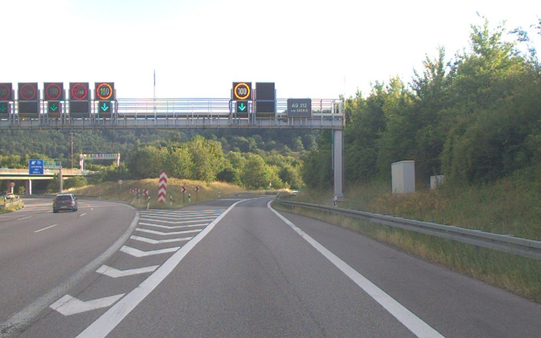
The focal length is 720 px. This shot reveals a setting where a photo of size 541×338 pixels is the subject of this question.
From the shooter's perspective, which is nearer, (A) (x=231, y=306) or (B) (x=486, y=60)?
(A) (x=231, y=306)

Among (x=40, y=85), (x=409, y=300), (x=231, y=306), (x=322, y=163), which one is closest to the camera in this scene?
(x=231, y=306)

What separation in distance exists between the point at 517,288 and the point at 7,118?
46.5 m

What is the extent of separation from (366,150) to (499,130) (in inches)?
1130

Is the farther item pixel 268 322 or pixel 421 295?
pixel 421 295

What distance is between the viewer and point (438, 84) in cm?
4424

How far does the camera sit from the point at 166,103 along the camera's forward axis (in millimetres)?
53160

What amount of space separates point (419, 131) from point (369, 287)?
104ft

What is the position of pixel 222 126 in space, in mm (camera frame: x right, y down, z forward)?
(-3455, -2914, 52441)

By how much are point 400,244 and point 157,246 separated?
23.0 feet

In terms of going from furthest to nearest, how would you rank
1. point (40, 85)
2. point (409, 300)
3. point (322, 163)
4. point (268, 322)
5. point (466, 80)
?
1. point (322, 163)
2. point (40, 85)
3. point (466, 80)
4. point (409, 300)
5. point (268, 322)

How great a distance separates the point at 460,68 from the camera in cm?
4163

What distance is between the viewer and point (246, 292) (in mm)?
11304

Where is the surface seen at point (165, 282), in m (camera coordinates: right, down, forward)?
(-1.81, 1.86, 12.38)

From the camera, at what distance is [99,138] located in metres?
51.9

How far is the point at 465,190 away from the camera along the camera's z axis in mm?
30922

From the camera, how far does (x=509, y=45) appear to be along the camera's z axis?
1614 inches

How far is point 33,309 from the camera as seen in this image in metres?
9.41

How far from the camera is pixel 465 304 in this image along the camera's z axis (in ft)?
34.0

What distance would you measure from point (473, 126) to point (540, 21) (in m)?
5.97

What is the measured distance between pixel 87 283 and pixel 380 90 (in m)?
51.4

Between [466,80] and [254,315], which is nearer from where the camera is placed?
[254,315]

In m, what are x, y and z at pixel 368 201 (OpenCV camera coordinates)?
(5.91, 1.85, 43.84)
